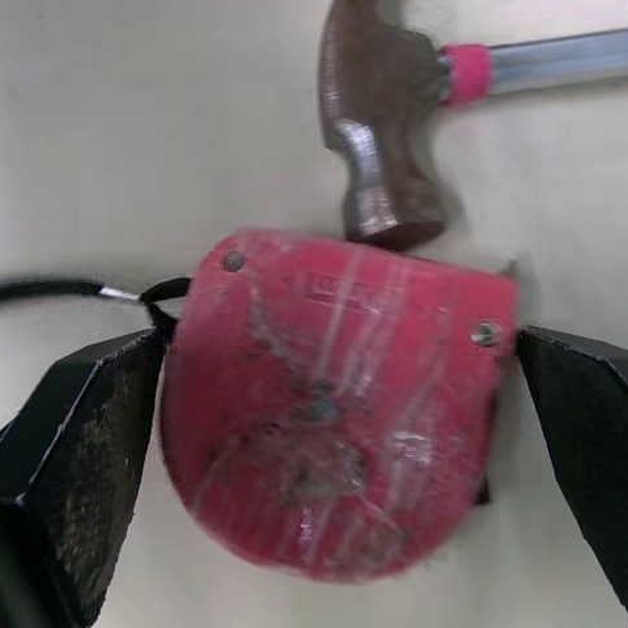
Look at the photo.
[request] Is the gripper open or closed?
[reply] Open, around the red object
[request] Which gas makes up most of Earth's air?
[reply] Nitrogen
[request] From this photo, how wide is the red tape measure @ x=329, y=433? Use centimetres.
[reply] 5.7 centimeters
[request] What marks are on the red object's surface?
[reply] Scratches and scuffs
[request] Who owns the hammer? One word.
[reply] Unknown
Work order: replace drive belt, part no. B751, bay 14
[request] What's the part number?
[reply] B751
